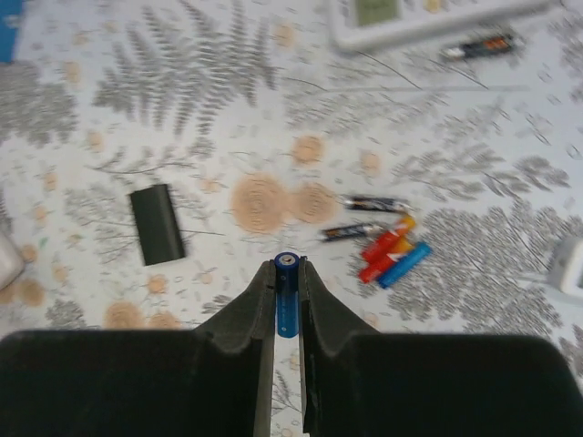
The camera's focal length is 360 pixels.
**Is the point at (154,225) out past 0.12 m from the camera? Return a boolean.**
true

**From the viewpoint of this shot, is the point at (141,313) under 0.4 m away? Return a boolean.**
true

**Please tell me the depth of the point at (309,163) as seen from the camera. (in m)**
0.258 m

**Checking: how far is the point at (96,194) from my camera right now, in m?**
0.307 m

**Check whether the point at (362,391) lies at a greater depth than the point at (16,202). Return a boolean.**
false

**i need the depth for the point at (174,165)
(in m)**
0.284 m

